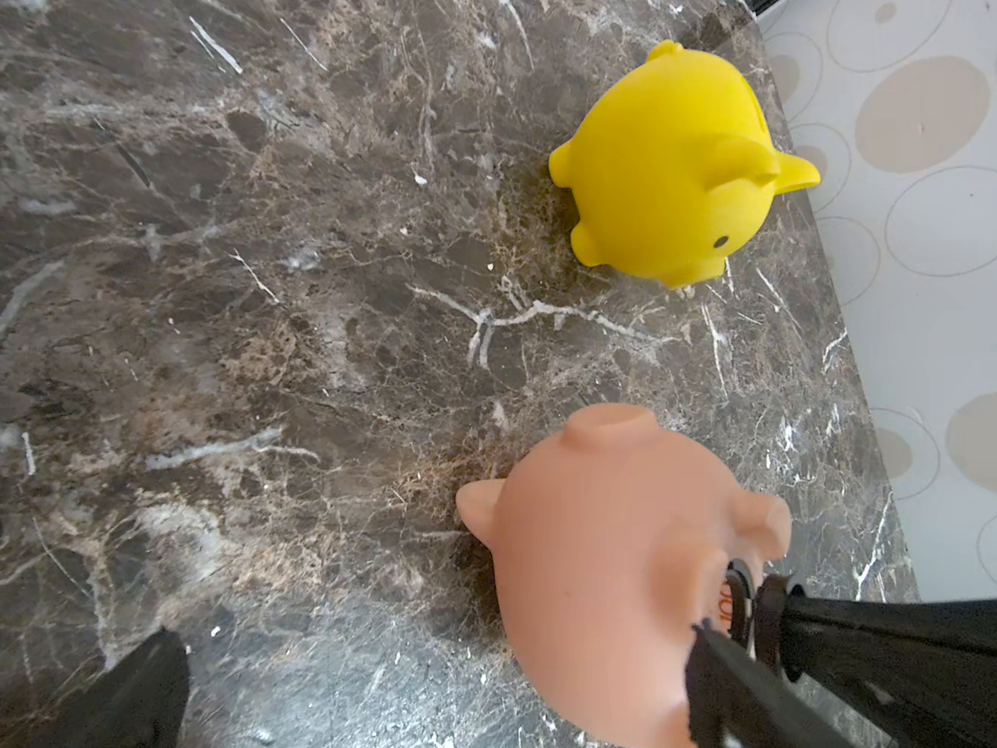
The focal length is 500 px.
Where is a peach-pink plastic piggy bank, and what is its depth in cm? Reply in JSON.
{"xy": [617, 520], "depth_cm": 16.7}
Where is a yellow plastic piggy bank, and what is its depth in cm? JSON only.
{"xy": [673, 168], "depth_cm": 25.6}
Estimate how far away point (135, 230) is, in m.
0.182
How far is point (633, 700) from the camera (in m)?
0.162
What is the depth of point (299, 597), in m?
0.190
